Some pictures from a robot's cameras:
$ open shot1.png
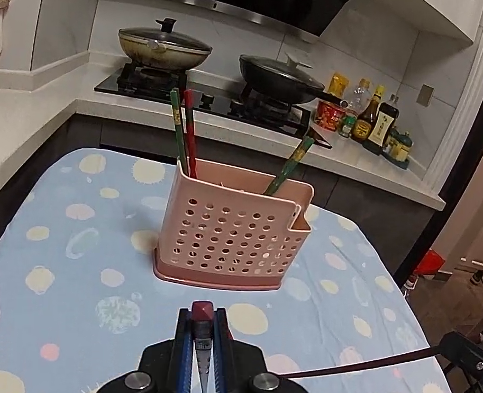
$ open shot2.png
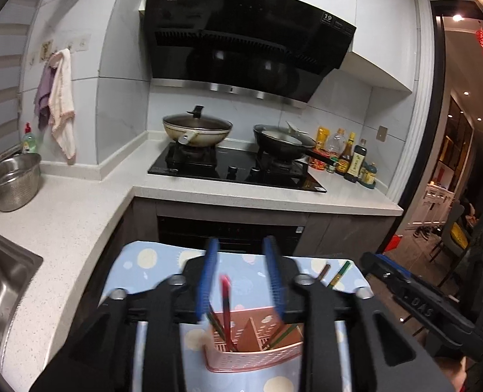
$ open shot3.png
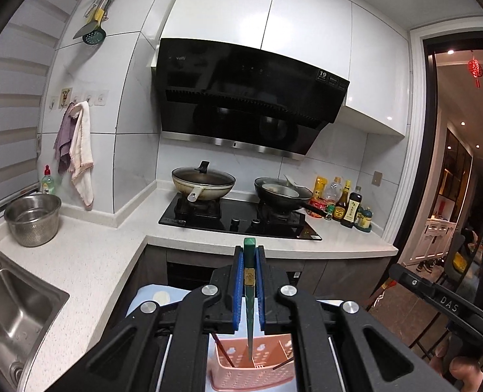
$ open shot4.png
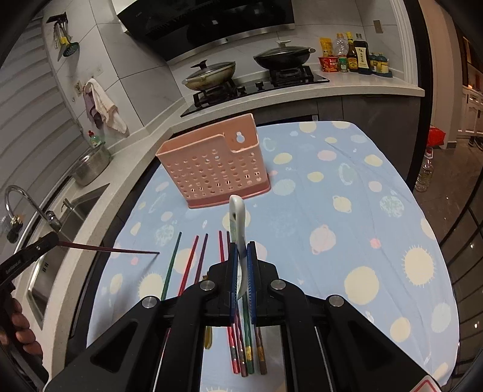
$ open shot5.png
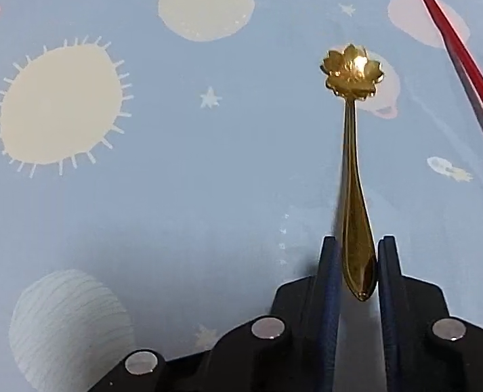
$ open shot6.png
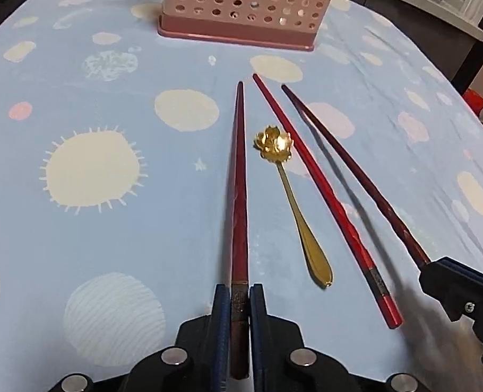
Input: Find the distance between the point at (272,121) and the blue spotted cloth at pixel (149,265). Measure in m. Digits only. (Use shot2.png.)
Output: 1.025
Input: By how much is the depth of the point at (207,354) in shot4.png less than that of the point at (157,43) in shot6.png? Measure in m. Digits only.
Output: 0.107
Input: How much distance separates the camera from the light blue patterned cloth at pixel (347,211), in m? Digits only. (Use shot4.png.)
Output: 0.277
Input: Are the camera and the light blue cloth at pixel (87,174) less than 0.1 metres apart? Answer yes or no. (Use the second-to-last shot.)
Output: no
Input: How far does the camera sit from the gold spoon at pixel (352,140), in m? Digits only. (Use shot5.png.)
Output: 0.162
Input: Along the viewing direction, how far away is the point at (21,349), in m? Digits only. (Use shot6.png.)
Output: 0.113
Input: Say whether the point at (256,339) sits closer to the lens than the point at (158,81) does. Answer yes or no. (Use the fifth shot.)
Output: yes
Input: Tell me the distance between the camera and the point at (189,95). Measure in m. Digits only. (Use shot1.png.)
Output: 0.347
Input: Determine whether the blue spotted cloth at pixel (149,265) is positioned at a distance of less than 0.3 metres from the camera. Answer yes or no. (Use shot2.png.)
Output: no
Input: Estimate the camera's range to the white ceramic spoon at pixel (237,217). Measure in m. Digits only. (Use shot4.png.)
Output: 0.105
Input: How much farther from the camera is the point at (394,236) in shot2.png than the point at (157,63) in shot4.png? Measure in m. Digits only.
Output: 0.338
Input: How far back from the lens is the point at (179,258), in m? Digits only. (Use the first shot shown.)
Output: 0.382
